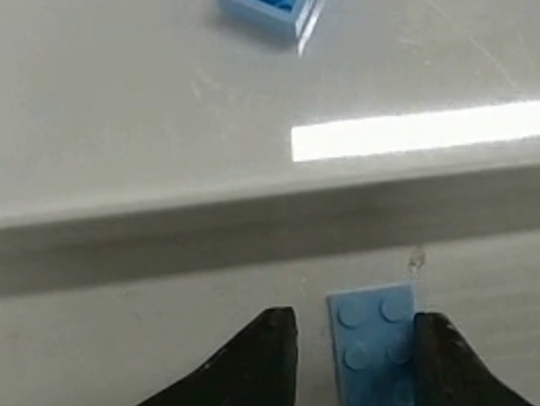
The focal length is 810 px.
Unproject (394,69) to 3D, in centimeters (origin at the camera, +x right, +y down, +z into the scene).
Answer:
(2.4, -2.6, 15.4)

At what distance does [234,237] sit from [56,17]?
53 mm

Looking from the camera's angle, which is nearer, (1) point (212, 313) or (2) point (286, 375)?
(2) point (286, 375)

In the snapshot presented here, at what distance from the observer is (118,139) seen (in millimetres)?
157

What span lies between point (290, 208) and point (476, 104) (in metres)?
0.041

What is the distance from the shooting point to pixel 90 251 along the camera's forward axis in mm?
158

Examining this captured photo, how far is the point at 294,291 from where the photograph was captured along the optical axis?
155 millimetres

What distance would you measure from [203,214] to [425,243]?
1.65 inches

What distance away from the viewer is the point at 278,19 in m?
0.147

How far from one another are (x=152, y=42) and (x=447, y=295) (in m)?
0.074

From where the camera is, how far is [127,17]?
15.9 cm

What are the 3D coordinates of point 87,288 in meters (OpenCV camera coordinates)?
(-0.034, 0.016, 0.158)

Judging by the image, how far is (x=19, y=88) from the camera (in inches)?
6.30

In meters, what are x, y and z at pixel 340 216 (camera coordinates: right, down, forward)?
(0.014, 0.003, 0.155)

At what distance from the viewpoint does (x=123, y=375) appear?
0.156 m

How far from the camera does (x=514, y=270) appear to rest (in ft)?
0.496

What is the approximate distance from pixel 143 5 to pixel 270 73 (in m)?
0.027

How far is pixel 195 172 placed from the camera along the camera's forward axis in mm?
156

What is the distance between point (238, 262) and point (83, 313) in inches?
1.20

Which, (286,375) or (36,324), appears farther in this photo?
(36,324)
